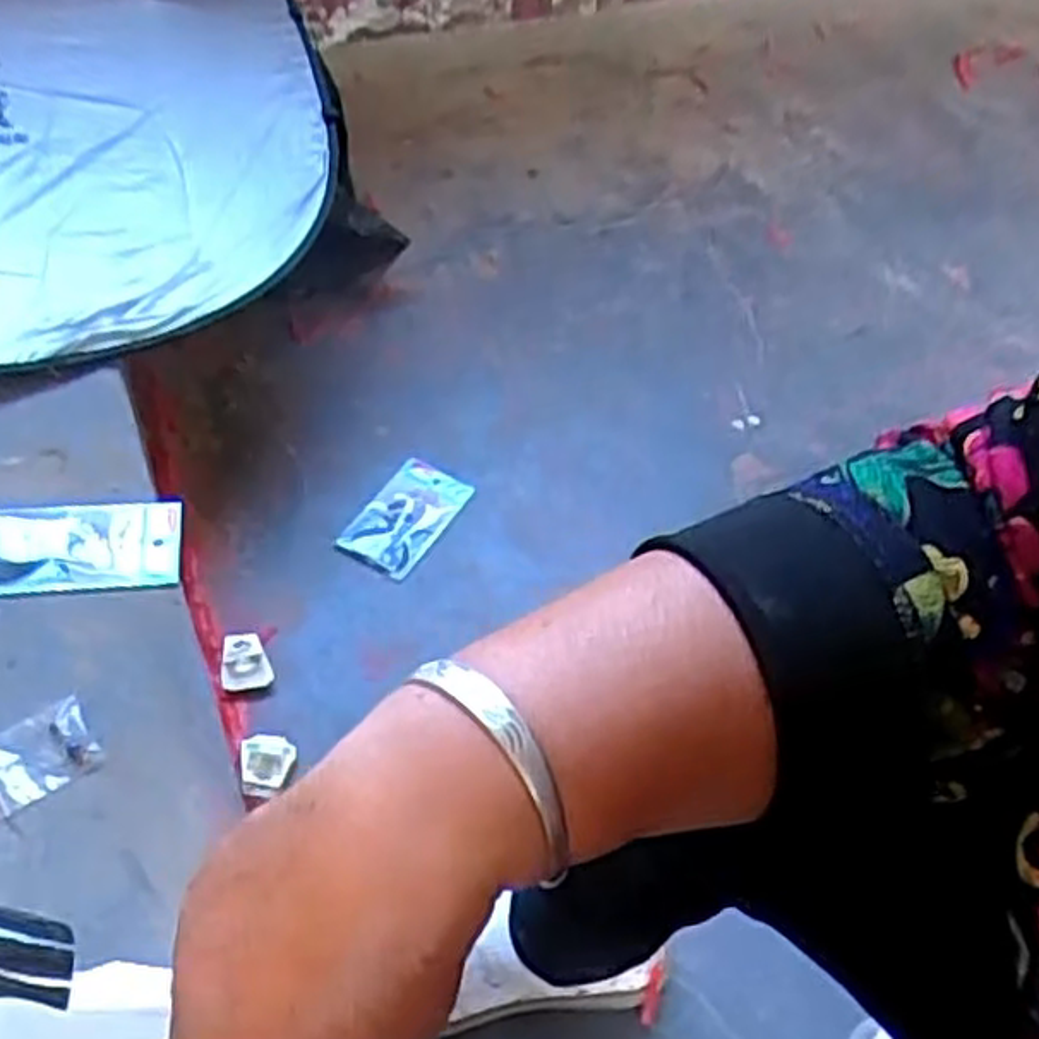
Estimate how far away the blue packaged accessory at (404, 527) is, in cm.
103.3
